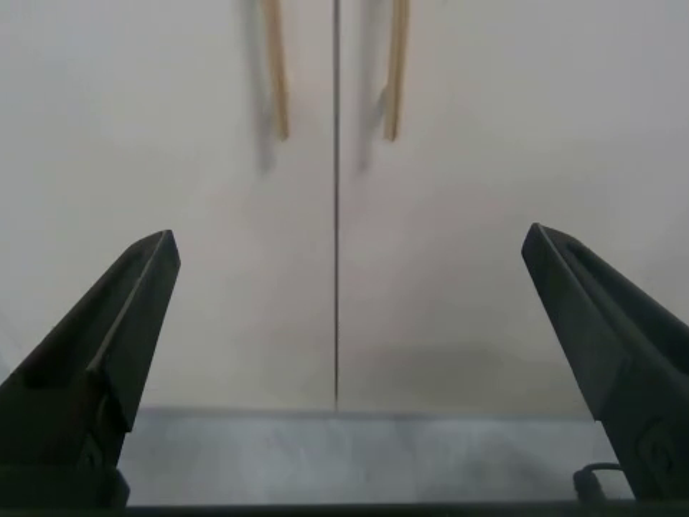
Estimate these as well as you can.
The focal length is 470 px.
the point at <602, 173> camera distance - 41.0 cm.
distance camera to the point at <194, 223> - 43.3 cm.
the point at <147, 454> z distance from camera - 77.8 cm.
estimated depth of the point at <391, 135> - 35.6 cm.
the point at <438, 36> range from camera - 32.6 cm.
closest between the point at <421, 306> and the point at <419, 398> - The point at <421, 306>.
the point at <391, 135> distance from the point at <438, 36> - 7.3 cm.
